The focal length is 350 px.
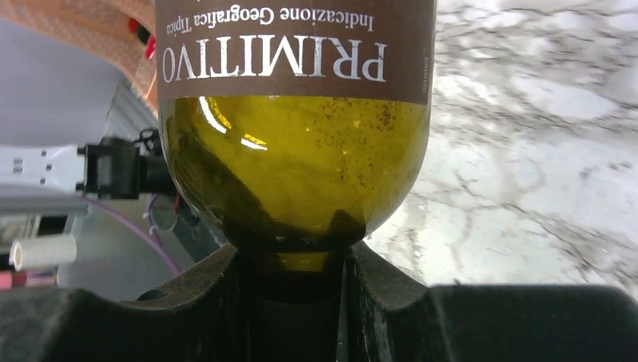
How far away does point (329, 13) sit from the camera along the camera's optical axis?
0.08 metres

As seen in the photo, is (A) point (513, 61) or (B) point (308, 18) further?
(A) point (513, 61)

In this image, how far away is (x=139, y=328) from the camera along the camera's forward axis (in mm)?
47

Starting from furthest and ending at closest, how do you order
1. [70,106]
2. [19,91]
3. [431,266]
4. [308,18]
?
[70,106]
[19,91]
[431,266]
[308,18]

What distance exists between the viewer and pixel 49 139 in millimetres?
685

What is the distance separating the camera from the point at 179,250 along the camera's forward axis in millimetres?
564

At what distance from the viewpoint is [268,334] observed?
0.11m

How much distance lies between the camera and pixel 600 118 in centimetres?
26.6

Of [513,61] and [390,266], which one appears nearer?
[390,266]

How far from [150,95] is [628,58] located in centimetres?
52.7

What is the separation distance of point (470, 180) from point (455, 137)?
0.04 m

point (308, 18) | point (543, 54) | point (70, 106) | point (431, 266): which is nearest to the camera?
point (308, 18)

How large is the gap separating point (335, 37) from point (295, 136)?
0.081 feet

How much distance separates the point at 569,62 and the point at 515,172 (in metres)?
0.10

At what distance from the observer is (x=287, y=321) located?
0.11 metres

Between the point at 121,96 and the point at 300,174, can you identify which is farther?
the point at 121,96

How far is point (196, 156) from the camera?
9.1 cm

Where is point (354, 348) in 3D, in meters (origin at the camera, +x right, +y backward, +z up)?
(0.009, -0.088, -0.042)

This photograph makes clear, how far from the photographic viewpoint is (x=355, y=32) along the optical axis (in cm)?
8.1

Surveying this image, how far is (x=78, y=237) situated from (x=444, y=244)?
2.727ft

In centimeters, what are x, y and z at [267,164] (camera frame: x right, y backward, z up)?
(-1.3, -8.6, 0.4)

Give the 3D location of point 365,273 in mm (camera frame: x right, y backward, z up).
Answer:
(12, -87, -23)

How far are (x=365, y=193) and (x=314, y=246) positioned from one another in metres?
0.02
